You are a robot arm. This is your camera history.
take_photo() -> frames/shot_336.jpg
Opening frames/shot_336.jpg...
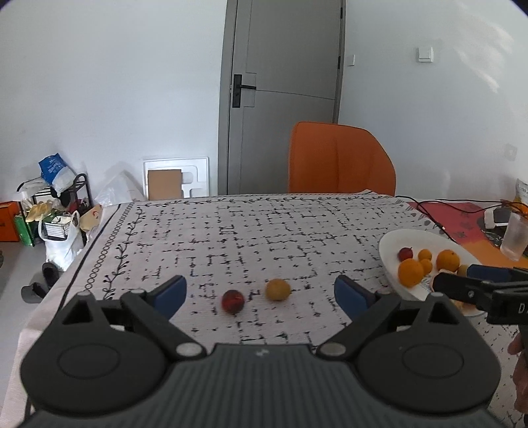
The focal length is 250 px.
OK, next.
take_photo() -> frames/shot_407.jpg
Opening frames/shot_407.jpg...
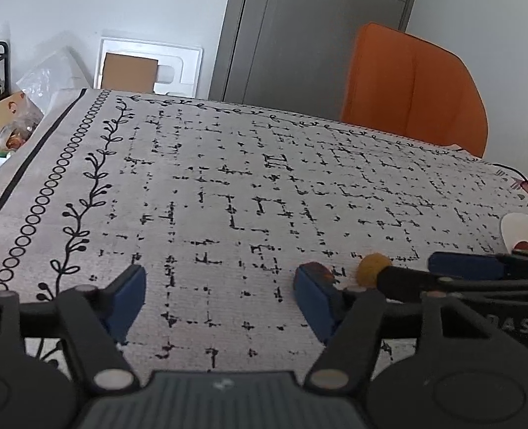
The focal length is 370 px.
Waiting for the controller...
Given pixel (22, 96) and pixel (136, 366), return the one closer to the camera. pixel (136, 366)
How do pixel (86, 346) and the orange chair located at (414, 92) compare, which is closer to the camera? pixel (86, 346)
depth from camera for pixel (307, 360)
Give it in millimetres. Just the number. 194
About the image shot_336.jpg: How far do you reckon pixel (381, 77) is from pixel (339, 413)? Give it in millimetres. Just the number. 1595
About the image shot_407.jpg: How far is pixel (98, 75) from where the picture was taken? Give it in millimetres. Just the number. 1443
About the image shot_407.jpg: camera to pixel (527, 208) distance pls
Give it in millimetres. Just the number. 469
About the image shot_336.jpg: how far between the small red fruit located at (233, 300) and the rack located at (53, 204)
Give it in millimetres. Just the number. 1844
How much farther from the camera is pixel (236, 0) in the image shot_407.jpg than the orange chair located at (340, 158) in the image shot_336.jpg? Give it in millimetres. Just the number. 542
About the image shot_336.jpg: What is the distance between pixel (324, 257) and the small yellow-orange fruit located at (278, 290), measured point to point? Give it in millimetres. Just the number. 112
